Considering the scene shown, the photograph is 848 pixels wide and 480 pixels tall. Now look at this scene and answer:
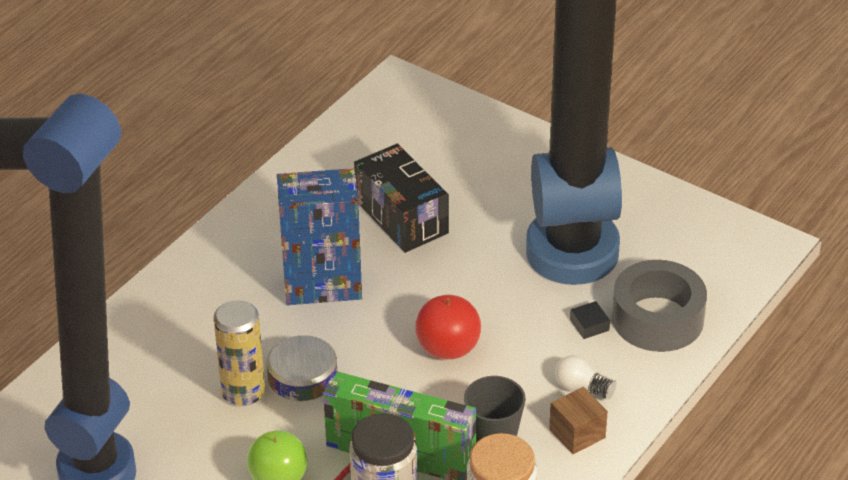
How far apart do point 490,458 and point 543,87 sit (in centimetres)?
175.1

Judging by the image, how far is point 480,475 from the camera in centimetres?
229.7

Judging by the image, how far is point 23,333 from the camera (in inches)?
137.97

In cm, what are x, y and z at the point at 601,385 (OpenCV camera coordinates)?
(21.2, 17.4, 250.2)

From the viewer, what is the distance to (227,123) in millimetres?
3904

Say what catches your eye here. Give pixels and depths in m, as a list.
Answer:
- box (425, 415): 2.380 m
- cup (496, 405): 2.471 m

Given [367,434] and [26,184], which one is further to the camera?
[26,184]

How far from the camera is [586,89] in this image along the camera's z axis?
2.48 metres

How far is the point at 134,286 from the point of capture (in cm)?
267.5

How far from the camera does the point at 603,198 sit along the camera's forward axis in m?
2.59

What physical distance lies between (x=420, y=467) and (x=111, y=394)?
1.204 ft

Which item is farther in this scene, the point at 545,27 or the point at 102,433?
the point at 545,27

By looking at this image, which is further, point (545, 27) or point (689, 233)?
point (545, 27)

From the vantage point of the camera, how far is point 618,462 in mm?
2450

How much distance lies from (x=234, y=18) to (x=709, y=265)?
1694 mm

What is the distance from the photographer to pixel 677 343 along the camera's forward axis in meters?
2.58

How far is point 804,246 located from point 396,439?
0.69m

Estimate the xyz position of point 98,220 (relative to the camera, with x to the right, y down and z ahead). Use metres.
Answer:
(-0.332, -0.020, 2.137)
